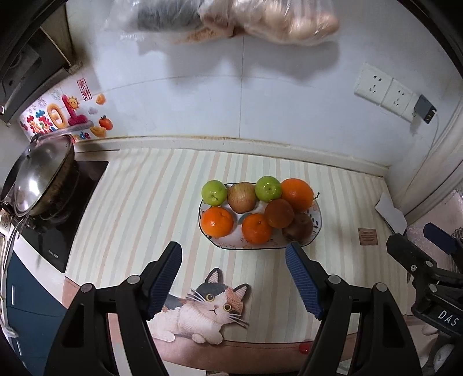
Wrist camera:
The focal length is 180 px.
[INFO] spatial distance the plate at [233, 240] to the green fruit at [267, 186]: 13.3 cm.
[INFO] the green fruit at [267, 186] grip opening: 5.2 cm.
[INFO] the plate z distance from camera: 36.4 cm.
